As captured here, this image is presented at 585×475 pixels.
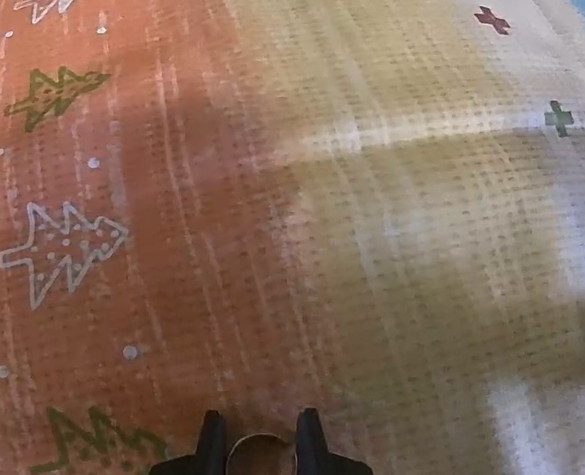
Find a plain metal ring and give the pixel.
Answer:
(261, 467)

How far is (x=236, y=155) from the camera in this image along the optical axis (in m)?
0.146

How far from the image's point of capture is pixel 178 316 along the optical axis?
0.124 meters

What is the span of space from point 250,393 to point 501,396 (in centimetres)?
7.7

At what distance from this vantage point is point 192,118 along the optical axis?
151mm

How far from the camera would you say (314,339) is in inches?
4.96

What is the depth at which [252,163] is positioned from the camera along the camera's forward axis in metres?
0.145

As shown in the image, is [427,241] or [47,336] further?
[427,241]

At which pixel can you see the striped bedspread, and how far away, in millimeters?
(327, 83), 162 millimeters

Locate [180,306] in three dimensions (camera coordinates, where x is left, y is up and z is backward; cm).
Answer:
(3.1, -1.9, -12.5)

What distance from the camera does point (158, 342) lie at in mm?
120

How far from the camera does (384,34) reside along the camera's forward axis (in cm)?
17.6

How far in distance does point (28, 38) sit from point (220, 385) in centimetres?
16.6

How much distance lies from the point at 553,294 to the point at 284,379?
96 mm

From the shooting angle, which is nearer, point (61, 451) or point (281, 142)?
point (61, 451)

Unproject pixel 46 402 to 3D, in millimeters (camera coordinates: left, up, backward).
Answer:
(69, -44, -109)

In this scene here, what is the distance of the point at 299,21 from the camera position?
17.5cm

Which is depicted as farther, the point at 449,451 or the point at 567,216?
the point at 567,216

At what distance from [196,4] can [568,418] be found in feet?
0.689
